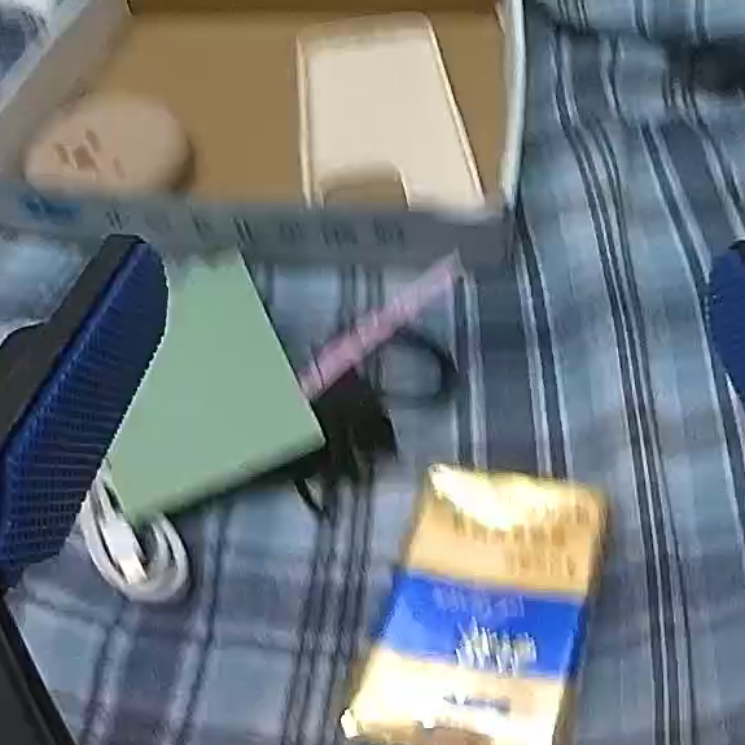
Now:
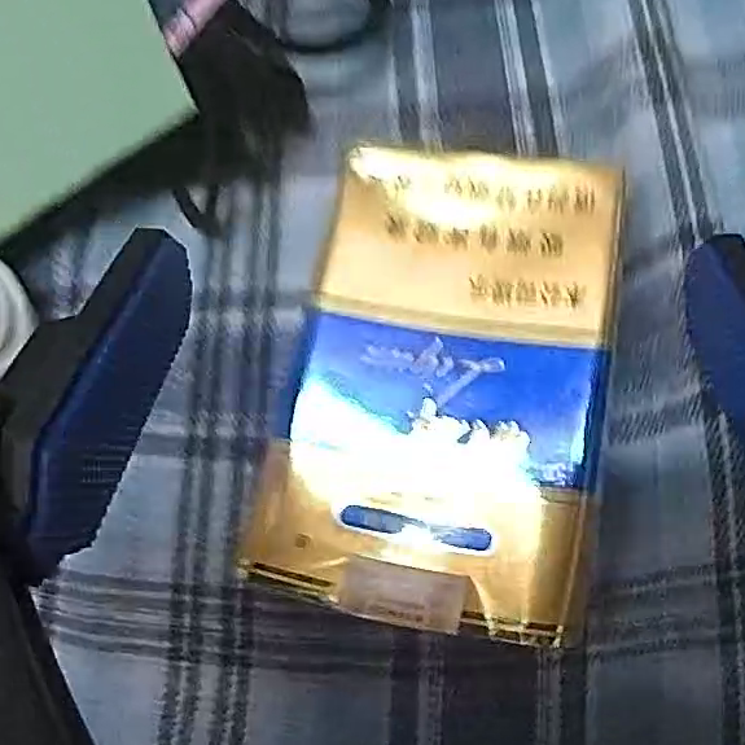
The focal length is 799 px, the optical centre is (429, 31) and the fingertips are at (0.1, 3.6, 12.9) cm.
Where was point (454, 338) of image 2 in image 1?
[492, 592]
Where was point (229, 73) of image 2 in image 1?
[343, 410]
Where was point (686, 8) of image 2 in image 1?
[664, 382]
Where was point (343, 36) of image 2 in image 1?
[422, 392]
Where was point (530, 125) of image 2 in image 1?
[549, 459]
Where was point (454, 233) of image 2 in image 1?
[496, 528]
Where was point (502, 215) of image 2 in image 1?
[527, 517]
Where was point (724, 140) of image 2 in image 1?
[682, 473]
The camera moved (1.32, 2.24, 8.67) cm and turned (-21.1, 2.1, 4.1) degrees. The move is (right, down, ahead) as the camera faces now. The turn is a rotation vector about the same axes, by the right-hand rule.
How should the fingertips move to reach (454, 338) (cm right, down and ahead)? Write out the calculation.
Match in image 1: (492, 592)
Lens distortion: too large to triangulate
Estimated depth ≈ 12.6 cm
Right of the camera ≈ 0.4 cm
Down from the camera ≈ 5.1 cm
Offset = (right, down, depth) - fingertips = (0.4, 5.1, 12.6) - (0.1, 3.6, 12.9) = (0.3, 1.5, -0.3) cm
If I closed now, would that point be between the fingertips? maybe
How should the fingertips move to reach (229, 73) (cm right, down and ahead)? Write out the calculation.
Match in image 1: (343, 410)
Lens distortion: significant, but it mostly cancels in the depth
Corrected for the turn = (343, 410) rotated by (21.1, -2.1, -4.1) degrees = (337, 97)
Disparity in x = 337 - 229 = 108 px
Pixels from centre = 337 - 429 = -92 px
Depth = (focal length × move right - pixels from centre × move ahead) / disparity = (799 × 1.32 - (-92) × 8.67) / 108 = (1054.68 - (-797.64)) / 108 = 1852.32 / 108 = 17.2 cm
Right of the camera = (x - centre x) × depth / focal length = (229 - 429) × 17.2 / 799 = -4.3 cm
Down from the camera = (y - centre y) × depth / focal length = (73 - 31) × 17.2 / 799 = 0.9 cm
Offset = (right, down, depth) - fingertips = (-4.3, 0.9, 17.2) - (0.1, 3.6, 12.9) = (-4.4, -2.7, 4.3) cm
If I closed now, would that point be between the fingertips? no
